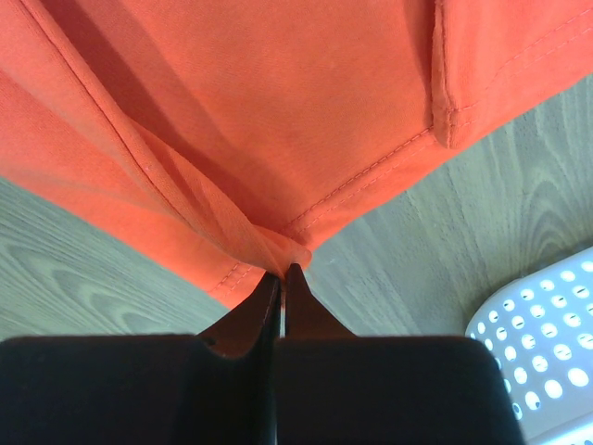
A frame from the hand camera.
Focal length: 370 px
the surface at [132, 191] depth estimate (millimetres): 137
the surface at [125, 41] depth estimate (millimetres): 109
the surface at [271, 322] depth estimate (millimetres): 91
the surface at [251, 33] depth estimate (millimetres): 113
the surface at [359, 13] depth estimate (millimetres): 113
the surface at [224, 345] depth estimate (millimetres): 72
